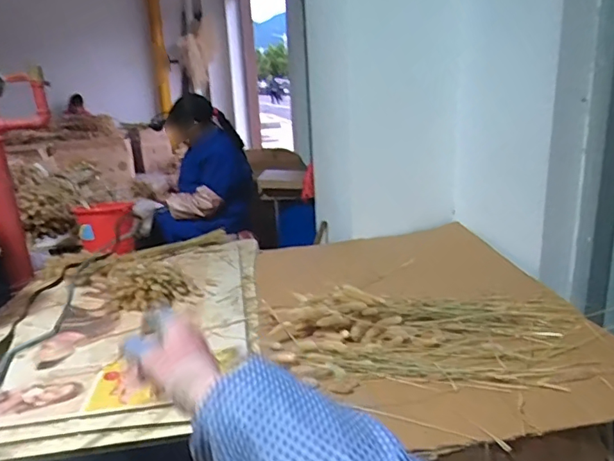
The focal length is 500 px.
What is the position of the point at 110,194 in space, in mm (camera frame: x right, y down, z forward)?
(-1044, -189, 2649)

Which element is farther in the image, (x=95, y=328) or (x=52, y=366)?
(x=95, y=328)

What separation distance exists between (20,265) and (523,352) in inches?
62.48

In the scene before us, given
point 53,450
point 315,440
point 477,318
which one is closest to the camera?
point 315,440

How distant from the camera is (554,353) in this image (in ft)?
2.583

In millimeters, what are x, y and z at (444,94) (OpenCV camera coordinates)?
(405, -401, 1464)

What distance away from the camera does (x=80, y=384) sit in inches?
36.79

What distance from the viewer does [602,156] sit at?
0.999 metres

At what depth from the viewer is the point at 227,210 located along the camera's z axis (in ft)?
7.951

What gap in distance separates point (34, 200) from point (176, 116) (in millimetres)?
812

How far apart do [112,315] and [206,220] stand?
1.148 metres

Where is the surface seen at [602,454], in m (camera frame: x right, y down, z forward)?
(0.403, 0.306, 0.678)

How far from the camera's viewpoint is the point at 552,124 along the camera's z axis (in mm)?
1061

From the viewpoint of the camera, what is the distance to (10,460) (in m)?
0.762

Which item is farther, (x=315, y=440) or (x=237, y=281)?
(x=237, y=281)

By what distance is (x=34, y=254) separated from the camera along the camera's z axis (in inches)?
80.84

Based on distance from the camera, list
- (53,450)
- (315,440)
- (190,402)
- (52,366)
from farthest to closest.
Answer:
1. (52,366)
2. (53,450)
3. (190,402)
4. (315,440)

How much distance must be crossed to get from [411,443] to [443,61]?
112.8 cm

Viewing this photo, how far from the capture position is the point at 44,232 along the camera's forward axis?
2047 mm

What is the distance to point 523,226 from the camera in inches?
53.57

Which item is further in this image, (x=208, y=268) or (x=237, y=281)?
(x=208, y=268)

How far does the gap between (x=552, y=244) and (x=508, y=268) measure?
0.179 meters

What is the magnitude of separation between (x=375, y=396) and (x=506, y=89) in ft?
2.822
